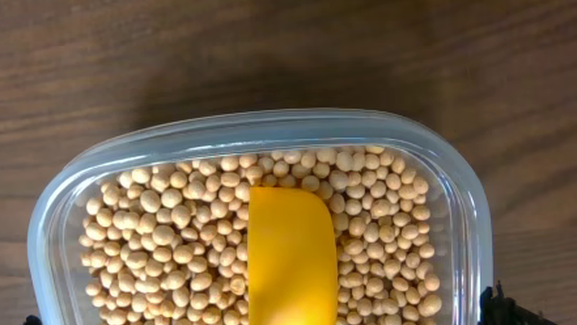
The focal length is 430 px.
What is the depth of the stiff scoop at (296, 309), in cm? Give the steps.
Real span ≈ 3.1 cm
Opposite edges: (249, 309), (335, 309)
Apparent span = 335 − 249 = 86 px
Depth = focal length × real span / apparent span = 430 × 3.1 / 86 = 15.5 cm
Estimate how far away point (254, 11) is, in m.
0.197
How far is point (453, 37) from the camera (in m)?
0.196
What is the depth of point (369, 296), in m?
0.169
